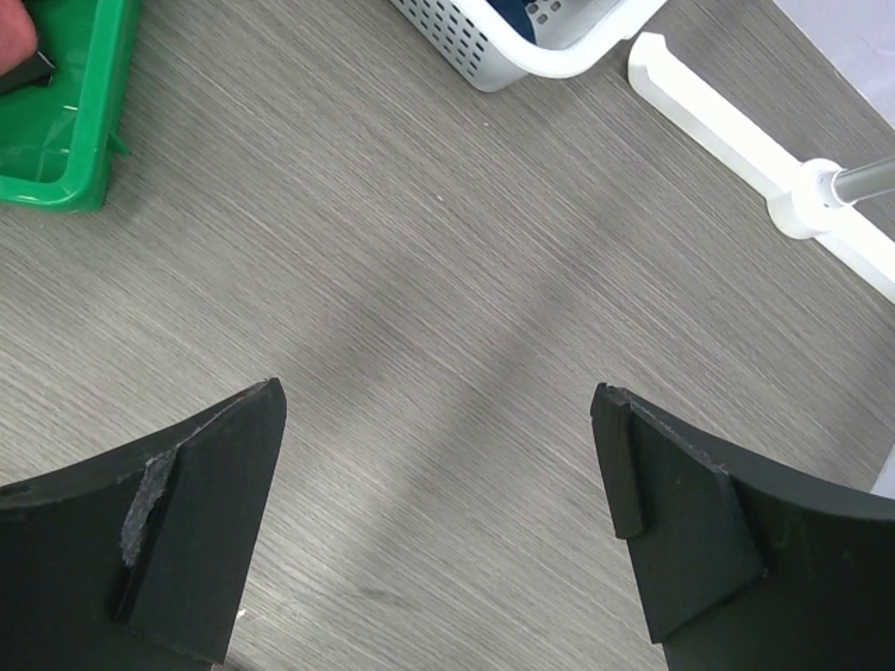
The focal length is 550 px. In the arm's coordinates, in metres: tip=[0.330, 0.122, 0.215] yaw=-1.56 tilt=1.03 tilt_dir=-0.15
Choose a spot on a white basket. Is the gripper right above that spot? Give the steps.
White basket: pixel (498, 45)
Where the gripper would land: (361, 405)
Gap right in the picture ≈ 0.050 m
Gap up in the picture ≈ 0.176 m
Picture right, in the arm's axes = (cos(yaw), sin(yaw)) = (cos(-1.56), sin(-1.56)) = (0.011, -1.000)
Picture up, in the arm's axes = (-sin(yaw), cos(yaw)) = (1.000, 0.011)
Move = gap right × picture right + gap up × picture up = 0.050 × (0.011, -1.000) + 0.176 × (1.000, 0.011) = (0.177, -0.048) m
Goal = tip + move = (0.330, 0.122) + (0.177, -0.048) = (0.507, 0.074) m
Length of the move = √(0.177² + (-0.048)²) = 0.183 m
Lined up (within 0.02 m)? 0.183 ≥ 0.02, so no
